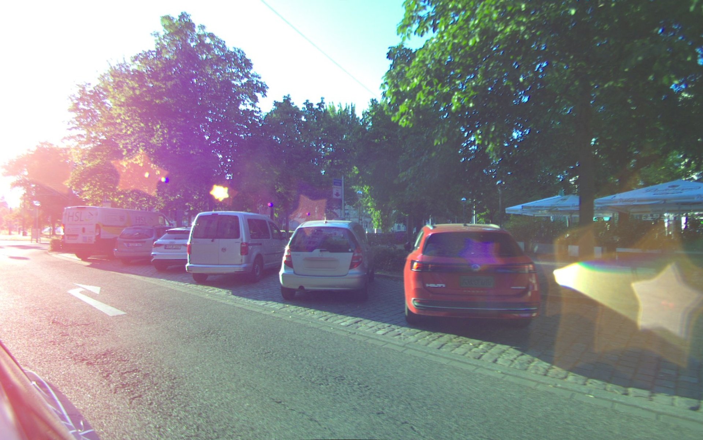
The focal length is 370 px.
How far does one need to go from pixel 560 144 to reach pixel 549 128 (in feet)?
3.14

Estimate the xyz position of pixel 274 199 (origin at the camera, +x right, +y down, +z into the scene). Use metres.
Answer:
(-4.03, -1.04, 20.63)

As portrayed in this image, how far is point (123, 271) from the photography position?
42.4 feet

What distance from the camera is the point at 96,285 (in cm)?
992

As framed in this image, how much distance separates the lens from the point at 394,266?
10.6m

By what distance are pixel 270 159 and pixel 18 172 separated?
69.0 metres

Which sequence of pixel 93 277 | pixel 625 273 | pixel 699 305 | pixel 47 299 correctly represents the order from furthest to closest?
pixel 93 277
pixel 625 273
pixel 47 299
pixel 699 305

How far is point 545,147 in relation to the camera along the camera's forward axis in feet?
34.8

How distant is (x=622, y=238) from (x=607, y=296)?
10737 millimetres

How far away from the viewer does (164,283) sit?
10.1 m

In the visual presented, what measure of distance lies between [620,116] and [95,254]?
62.1 ft

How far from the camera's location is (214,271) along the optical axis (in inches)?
346

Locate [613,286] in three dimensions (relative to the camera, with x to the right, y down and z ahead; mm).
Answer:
(5300, 1298, 7229)

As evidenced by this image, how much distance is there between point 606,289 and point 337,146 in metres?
24.7

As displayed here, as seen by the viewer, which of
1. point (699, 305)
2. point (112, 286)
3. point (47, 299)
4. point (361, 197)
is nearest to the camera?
point (699, 305)

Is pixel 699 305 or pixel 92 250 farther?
pixel 92 250

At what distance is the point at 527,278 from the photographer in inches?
174

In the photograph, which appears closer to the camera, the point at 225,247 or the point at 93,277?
the point at 225,247

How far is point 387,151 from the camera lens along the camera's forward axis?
17.0m

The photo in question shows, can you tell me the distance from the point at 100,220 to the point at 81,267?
6.61 ft

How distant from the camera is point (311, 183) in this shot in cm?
2272

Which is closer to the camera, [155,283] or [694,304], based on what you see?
[694,304]

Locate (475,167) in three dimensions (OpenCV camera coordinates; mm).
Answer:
(3081, -1181, 8725)
